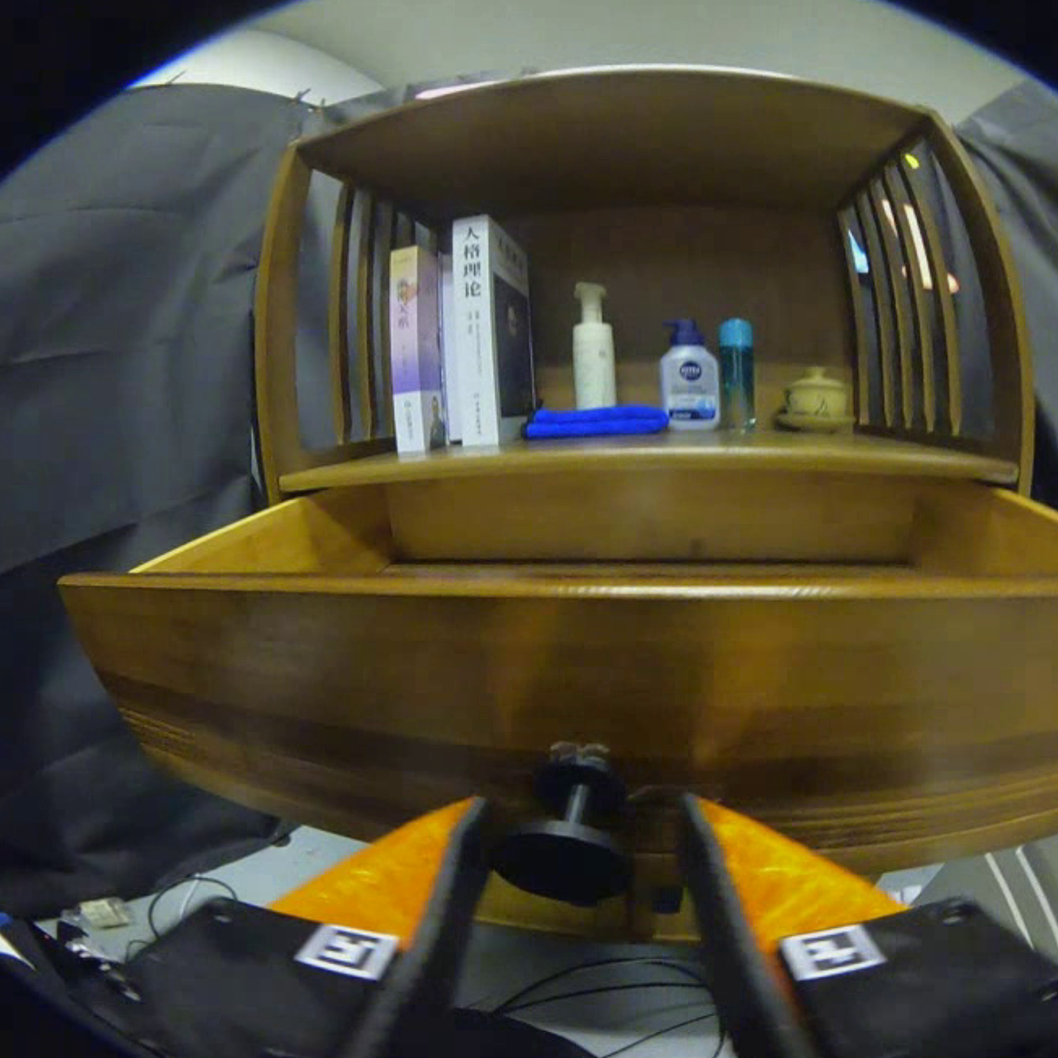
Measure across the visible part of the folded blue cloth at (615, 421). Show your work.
Physical size ≈ 14.0 cm
Edges: (524, 427), (670, 418)
Size in the image = sqrt((670 - 524)^2 + (427 - 418)^2) = 146 px
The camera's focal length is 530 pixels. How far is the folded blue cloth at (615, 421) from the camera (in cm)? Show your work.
Distance from the camera = focal length * physical size / size in the image = 530 * 14.0 / 146 = 50.8 cm
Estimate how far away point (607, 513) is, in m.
0.412
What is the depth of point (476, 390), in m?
0.438
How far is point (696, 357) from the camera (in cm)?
49.2
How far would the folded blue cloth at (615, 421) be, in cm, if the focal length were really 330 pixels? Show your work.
Distance from the camera = focal length * physical size / size in the image = 330 * 14.0 / 146 = 31.6 cm
